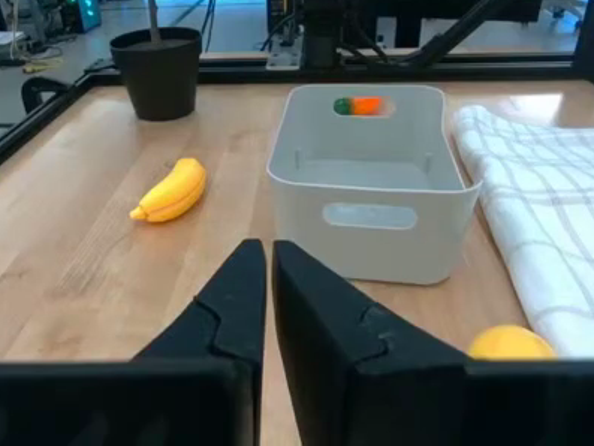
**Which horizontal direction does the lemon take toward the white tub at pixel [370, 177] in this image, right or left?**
left

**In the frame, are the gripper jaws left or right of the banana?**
right

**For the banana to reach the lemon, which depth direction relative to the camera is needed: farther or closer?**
closer

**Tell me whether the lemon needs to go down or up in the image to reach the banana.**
up

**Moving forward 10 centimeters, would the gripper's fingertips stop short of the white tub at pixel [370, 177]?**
Yes

